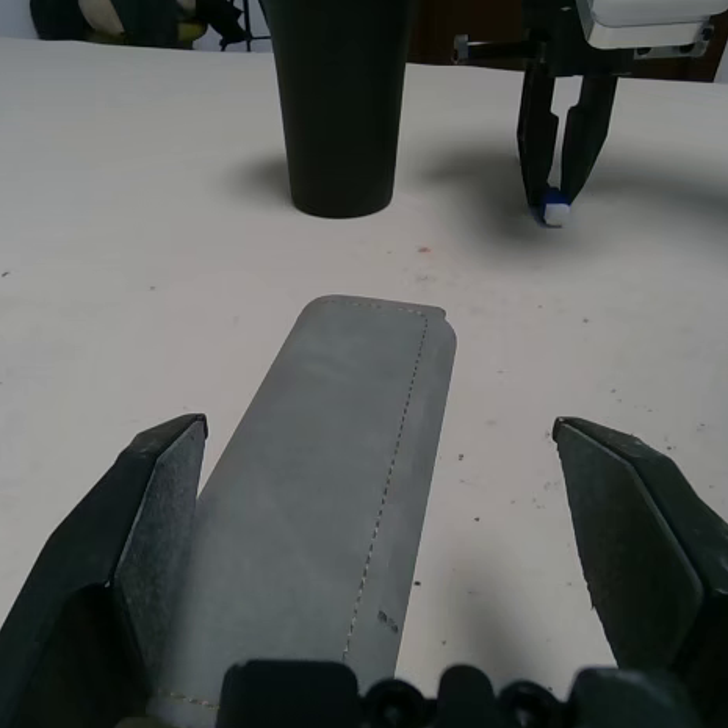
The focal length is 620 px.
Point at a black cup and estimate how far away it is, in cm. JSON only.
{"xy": [340, 41], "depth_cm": 29.6}
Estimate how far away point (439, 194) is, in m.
0.379
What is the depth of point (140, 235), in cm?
33.9
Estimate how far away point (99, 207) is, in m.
0.371
